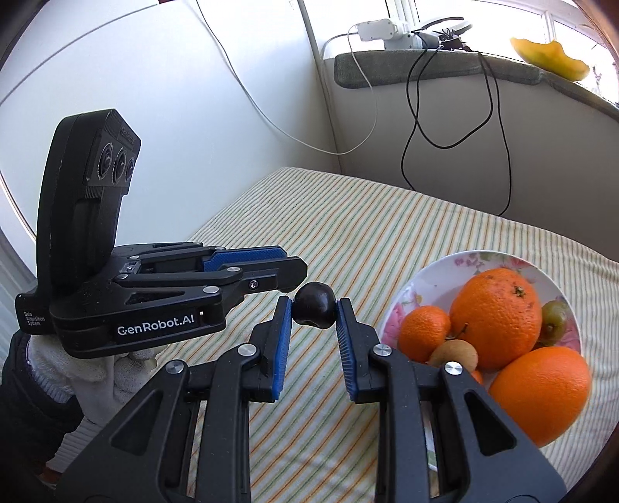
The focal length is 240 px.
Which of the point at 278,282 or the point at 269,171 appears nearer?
the point at 278,282

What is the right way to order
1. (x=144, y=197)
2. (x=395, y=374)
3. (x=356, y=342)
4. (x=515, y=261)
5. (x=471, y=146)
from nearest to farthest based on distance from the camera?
(x=395, y=374), (x=356, y=342), (x=515, y=261), (x=144, y=197), (x=471, y=146)

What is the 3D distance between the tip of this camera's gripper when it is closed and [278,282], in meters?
0.024

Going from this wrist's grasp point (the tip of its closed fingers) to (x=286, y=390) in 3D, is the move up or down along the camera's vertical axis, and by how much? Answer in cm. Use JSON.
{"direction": "down", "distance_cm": 7.7}

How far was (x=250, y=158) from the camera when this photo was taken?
0.403 meters

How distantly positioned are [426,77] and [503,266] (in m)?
0.346

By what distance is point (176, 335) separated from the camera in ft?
0.248

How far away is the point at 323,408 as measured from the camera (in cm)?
14.4

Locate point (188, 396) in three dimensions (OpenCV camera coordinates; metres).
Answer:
(-0.039, 0.049, 0.058)

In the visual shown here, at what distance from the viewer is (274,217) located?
1.087ft

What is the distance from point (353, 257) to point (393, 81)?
0.356 metres

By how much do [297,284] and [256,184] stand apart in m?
0.319

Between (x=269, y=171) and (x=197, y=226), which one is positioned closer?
(x=197, y=226)

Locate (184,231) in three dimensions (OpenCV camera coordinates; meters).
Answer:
(-0.204, -0.021, 0.351)

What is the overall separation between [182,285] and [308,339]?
0.421ft

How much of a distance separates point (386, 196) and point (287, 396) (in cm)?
25.9

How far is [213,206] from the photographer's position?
0.380m

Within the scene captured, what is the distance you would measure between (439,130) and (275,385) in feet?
1.526

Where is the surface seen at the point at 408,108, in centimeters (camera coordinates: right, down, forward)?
(18.8, -25.9, 37.3)

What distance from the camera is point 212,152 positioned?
34.5 cm

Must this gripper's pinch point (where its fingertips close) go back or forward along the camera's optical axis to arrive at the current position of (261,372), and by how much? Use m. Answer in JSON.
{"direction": "back", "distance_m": 0.059}

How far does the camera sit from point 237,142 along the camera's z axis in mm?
371

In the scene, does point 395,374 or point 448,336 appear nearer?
point 395,374

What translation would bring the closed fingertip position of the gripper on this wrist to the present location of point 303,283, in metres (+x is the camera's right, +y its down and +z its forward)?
(-0.007, 0.002, 0.108)

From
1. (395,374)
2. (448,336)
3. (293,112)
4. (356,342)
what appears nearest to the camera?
(395,374)

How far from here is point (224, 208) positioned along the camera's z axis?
1.275 ft

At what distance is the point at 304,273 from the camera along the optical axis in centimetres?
14.3
